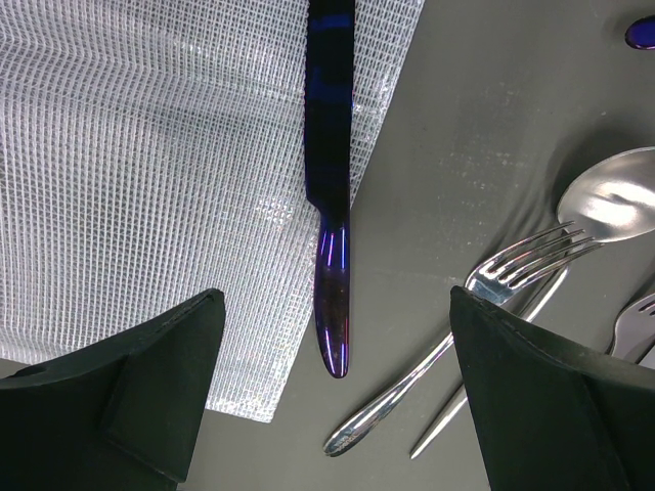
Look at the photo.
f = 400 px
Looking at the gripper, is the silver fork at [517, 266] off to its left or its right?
right
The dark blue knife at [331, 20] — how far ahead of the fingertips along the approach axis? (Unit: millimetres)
about 75 millimeters
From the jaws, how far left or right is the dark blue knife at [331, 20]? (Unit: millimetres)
left: 2 millimeters
